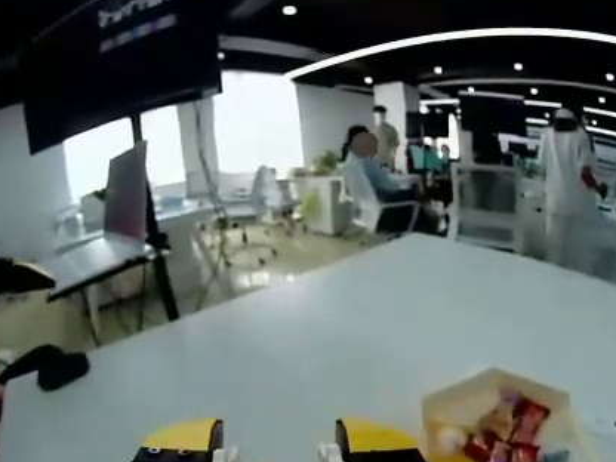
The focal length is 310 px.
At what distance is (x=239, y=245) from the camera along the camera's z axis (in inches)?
149.08

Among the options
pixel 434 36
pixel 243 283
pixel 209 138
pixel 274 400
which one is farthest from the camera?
pixel 209 138

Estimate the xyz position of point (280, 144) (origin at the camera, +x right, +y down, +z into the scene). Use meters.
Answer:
(-0.461, -1.543, 5.412)

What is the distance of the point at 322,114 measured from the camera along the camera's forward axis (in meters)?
5.802

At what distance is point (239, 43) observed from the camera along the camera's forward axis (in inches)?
147.23

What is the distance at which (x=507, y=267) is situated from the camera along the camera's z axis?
27.82 inches

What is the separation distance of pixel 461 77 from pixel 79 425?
6525mm

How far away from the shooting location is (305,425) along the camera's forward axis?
0.288 metres

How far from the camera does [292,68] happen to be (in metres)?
5.122

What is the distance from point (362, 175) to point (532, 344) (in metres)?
1.960

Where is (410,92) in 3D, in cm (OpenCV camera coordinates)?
(207.2, -281.0, 563.6)

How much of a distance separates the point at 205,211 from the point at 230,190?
2.801m

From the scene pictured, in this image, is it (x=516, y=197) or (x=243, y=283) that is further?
(x=243, y=283)

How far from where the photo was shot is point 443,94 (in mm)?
5861

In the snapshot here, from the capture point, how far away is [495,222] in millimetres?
1666

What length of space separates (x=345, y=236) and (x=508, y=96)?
8.421ft

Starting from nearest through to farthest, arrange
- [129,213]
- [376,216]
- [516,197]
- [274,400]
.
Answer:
[274,400], [129,213], [516,197], [376,216]

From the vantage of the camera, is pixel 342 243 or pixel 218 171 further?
pixel 218 171

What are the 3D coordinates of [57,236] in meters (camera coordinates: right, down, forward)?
(-1.831, -0.033, 1.775)

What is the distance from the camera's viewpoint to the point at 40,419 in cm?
24.4

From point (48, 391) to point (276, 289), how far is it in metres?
0.487

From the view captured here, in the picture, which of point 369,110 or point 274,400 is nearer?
point 274,400

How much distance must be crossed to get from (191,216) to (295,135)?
13.122ft
